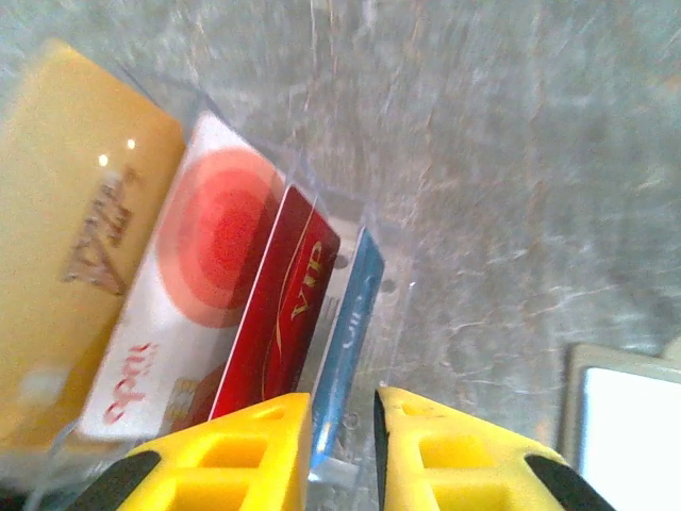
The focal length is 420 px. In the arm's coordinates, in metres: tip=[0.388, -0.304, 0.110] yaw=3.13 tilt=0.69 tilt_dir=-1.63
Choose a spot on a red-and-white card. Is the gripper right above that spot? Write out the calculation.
Red-and-white card: pixel (202, 266)
Where the gripper would land: (336, 392)
Gap right in the picture ≈ -0.037 m
Gap up in the picture ≈ 0.036 m
Picture right, in the arm's axes = (cos(yaw), sin(yaw)) = (cos(3.13), sin(3.13)) = (-1.000, 0.012)
Picture up, in the arm's axes = (-sin(yaw), cos(yaw)) = (-0.012, -1.000)
Move = gap right · picture right + gap up · picture up = -0.037 · (-1.000, 0.012) + 0.036 · (-0.012, -1.000) = (0.037, -0.036) m
New position = tip + move = (0.388, -0.304) + (0.037, -0.036) = (0.425, -0.340) m
Length of the move = √(0.037² + (-0.036)²) = 0.052 m
Lined up (within 0.02 m)? 0.052 ≥ 0.02, so no
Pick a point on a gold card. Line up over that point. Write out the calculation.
Gold card: pixel (75, 234)
Where the gripper would land: (336, 392)
Gap right in the picture ≈ -0.060 m
Gap up in the picture ≈ 0.039 m
Picture right, in the arm's axes = (cos(yaw), sin(yaw)) = (cos(3.13), sin(3.13)) = (-1.000, 0.012)
Picture up, in the arm's axes = (-sin(yaw), cos(yaw)) = (-0.012, -1.000)
Move = gap right · picture right + gap up · picture up = -0.060 · (-1.000, 0.012) + 0.039 · (-0.012, -1.000) = (0.060, -0.040) m
New position = tip + move = (0.388, -0.304) + (0.060, -0.040) = (0.448, -0.344) m
Length of the move = √(0.060² + (-0.040)²) = 0.072 m
Lined up before moving (within 0.02 m)? 0.072 ≥ 0.02, so no
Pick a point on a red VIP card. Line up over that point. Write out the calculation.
Red VIP card: pixel (282, 309)
Where the gripper would land: (336, 392)
Gap right in the picture ≈ -0.017 m
Gap up in the picture ≈ 0.027 m
Picture right, in the arm's axes = (cos(yaw), sin(yaw)) = (cos(3.13), sin(3.13)) = (-1.000, 0.012)
Picture up, in the arm's axes = (-sin(yaw), cos(yaw)) = (-0.012, -1.000)
Move = gap right · picture right + gap up · picture up = -0.017 · (-1.000, 0.012) + 0.027 · (-0.012, -1.000) = (0.017, -0.027) m
New position = tip + move = (0.388, -0.304) + (0.017, -0.027) = (0.405, -0.331) m
Length of the move = √(0.017² + (-0.027)²) = 0.032 m
Lined up before moving (within 0.02 m)? 0.032 ≥ 0.02, so no
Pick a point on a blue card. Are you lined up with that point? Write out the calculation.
Blue card: pixel (351, 309)
Where the gripper would land: (336, 392)
Gap right in the picture ≈ 0.006 m
Gap up in the picture ≈ 0.029 m
Picture right, in the arm's axes = (cos(yaw), sin(yaw)) = (cos(3.13), sin(3.13)) = (-1.000, 0.012)
Picture up, in the arm's axes = (-sin(yaw), cos(yaw)) = (-0.012, -1.000)
Move = gap right · picture right + gap up · picture up = 0.006 · (-1.000, 0.012) + 0.029 · (-0.012, -1.000) = (-0.006, -0.029) m
New position = tip + move = (0.388, -0.304) + (-0.006, -0.029) = (0.382, -0.333) m
Length of the move = √((-0.006)² + (-0.029)²) = 0.030 m
Lined up (within 0.02 m)? 0.030 ≥ 0.02, so no
